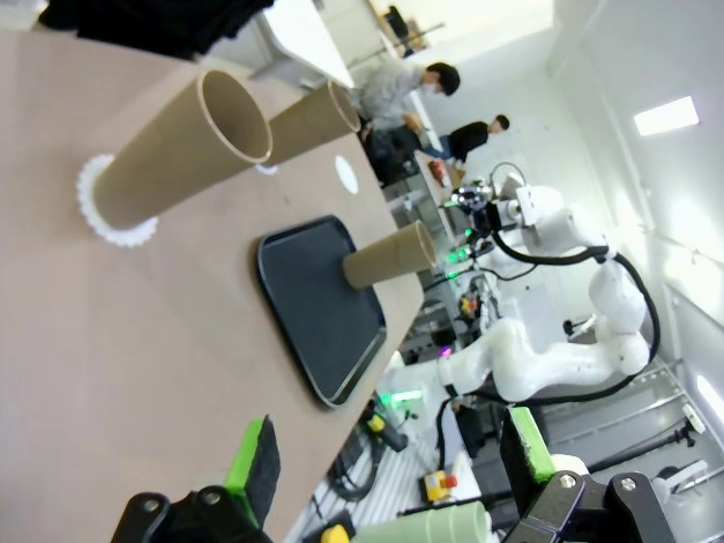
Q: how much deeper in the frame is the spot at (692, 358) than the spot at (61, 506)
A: 279.3 cm
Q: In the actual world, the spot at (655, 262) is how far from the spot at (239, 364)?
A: 432.8 cm
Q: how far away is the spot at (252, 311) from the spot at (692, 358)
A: 414.0 cm
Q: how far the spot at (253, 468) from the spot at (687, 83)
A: 323.8 cm
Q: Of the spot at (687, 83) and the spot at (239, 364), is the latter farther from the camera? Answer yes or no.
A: no
